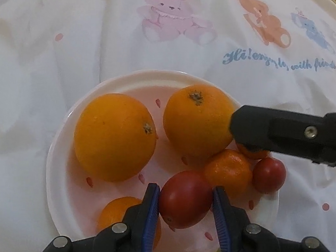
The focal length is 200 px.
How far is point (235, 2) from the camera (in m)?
0.268
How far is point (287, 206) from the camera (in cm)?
18.1
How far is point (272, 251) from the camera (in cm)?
6.3
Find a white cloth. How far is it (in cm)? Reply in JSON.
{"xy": [22, 94], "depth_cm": 13.8}
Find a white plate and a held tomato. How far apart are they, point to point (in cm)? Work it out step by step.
White plate: at (61, 159), depth ≈ 12.8 cm
Held tomato: at (185, 199), depth ≈ 10.6 cm
Difference across the image ≈ 9.4 cm
Depth difference = 12.8 - 10.6 = 2.2 cm
Distance = √(difference across the image² + depth difference²) = √(9.4² + 2.2²) = 9.7 cm
